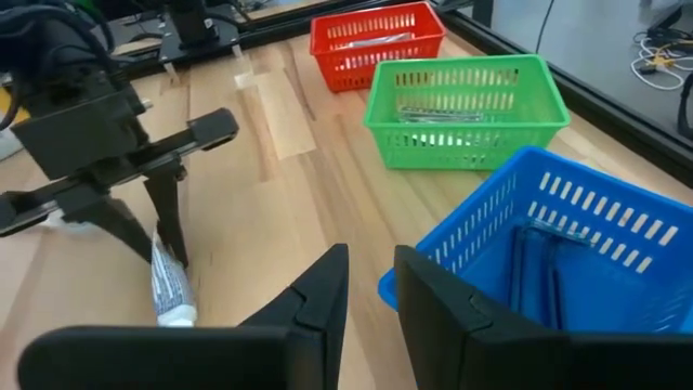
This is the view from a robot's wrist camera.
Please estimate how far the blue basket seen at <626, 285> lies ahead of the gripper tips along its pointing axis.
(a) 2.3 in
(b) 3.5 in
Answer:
(b) 3.5 in
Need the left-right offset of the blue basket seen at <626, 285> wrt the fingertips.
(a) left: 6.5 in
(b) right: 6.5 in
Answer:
(b) right: 6.5 in
